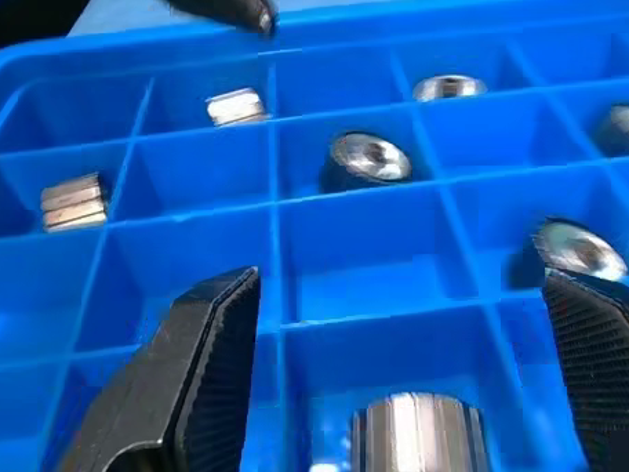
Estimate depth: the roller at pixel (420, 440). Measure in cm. 12.0 cm
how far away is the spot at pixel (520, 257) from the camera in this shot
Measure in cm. 16.6 cm
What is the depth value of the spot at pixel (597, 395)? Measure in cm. 8.1 cm
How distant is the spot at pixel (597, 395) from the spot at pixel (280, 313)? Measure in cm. 8.3 cm
